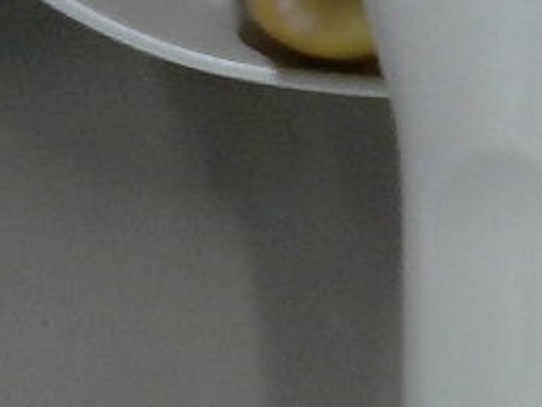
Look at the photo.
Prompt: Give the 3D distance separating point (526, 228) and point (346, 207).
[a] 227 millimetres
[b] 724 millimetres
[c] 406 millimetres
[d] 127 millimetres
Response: [d] 127 millimetres

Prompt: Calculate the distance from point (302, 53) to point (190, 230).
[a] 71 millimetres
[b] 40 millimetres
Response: [a] 71 millimetres

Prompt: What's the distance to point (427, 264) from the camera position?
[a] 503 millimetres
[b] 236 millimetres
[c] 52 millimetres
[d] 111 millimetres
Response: [d] 111 millimetres

